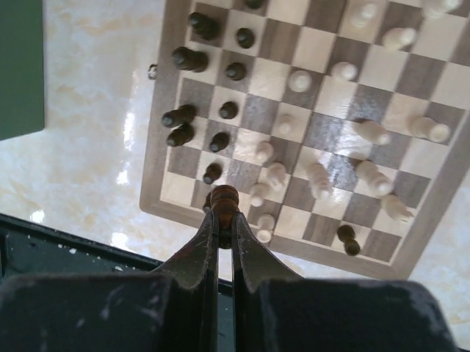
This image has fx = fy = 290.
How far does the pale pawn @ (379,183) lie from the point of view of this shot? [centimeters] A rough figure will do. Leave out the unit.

21

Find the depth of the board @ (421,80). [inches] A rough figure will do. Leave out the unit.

9

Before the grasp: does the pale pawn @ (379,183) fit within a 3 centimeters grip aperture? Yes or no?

Yes.

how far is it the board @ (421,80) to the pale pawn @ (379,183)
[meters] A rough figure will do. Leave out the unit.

0.09

